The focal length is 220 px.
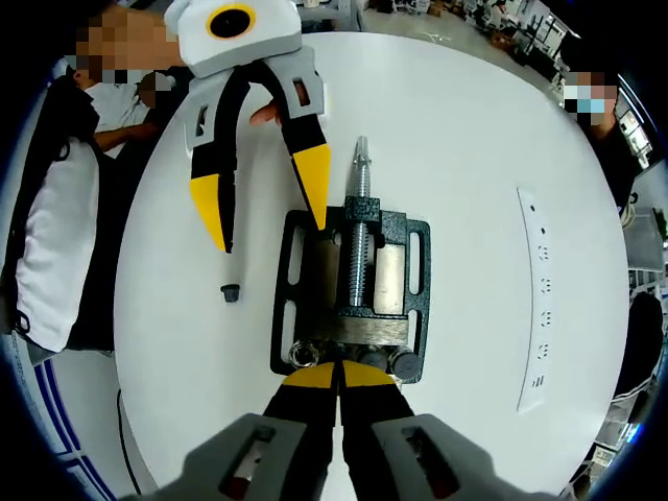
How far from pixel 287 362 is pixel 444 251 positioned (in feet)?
0.599

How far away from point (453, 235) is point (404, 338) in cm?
12.2

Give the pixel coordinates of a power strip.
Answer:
(540, 303)

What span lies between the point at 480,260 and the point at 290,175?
221mm

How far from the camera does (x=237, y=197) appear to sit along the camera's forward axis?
8.65 inches

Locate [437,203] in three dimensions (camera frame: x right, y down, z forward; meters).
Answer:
(0.106, -0.059, 0.210)

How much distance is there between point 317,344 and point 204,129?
0.169m

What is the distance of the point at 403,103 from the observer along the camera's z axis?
24.3 centimetres

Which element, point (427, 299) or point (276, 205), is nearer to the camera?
point (427, 299)

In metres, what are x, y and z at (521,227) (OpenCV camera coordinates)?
(0.230, -0.040, 0.202)

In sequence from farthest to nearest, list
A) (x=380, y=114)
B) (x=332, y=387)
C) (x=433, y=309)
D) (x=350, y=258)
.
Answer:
(x=380, y=114) → (x=433, y=309) → (x=350, y=258) → (x=332, y=387)

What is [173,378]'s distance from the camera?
0.588ft

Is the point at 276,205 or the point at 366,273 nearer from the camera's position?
the point at 366,273

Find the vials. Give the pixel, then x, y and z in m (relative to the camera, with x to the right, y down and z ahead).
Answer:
(406, 363), at (0.045, 0.067, 0.125)

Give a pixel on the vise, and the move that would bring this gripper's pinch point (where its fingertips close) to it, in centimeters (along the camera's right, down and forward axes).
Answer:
(396, 229), offset (4.6, -8.7, 5.7)

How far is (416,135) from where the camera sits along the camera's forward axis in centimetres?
23.0

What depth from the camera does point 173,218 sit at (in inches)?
8.63

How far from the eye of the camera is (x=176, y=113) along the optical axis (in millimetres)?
272

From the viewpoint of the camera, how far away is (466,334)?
18.2 cm

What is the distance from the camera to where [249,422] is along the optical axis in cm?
5.1
